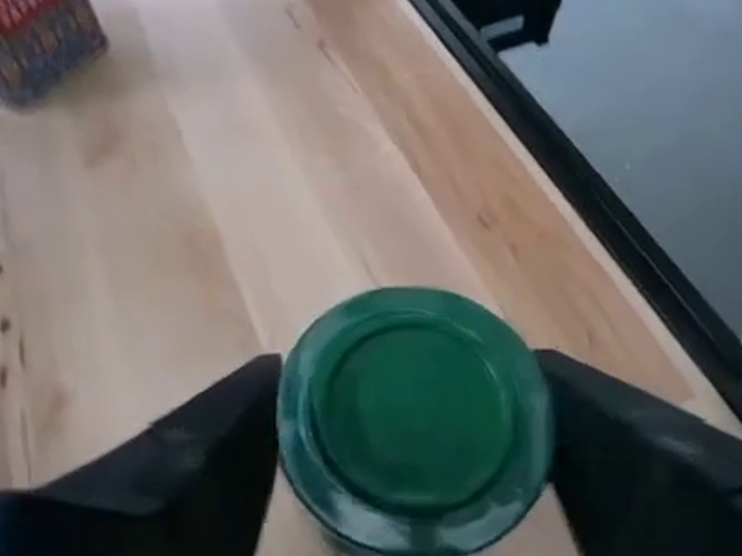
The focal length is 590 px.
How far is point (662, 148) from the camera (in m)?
1.240
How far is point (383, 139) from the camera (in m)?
0.270
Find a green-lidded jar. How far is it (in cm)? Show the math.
Position in the image: (414, 394)
Edge pixels: (358, 295), (469, 555)
Span in the image = √((469 − 358)² + (555 − 295)²) = 283 px
True span ≈ 4.2 cm
Distance from the camera = focal length × true span ÷ span in the image = 590 × 4.2 ÷ 283 = 8.8 cm
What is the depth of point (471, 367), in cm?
9.1
